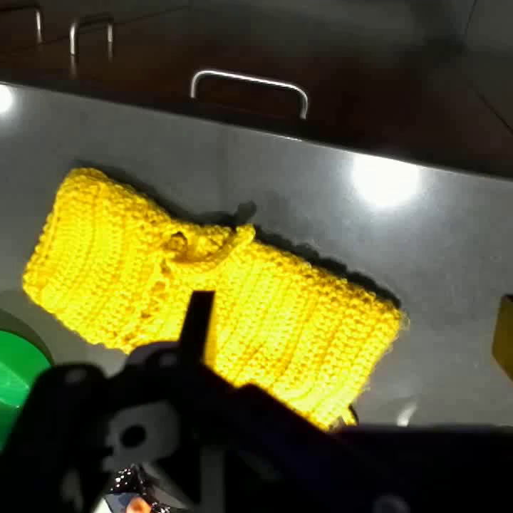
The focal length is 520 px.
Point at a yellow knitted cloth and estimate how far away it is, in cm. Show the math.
Pixel: (305, 330)
Endpoints: (41, 236), (378, 360)
Apparent size = √((378 - 41)² + (360 - 236)²) = 359 px
Actual size ≈ 27.3 cm
Distance = focal length × actual size / apparent size = 520 × 27.3 / 359 = 39.5 cm
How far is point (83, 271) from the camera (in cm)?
40.8
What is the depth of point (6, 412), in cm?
51.3
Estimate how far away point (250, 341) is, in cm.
41.6
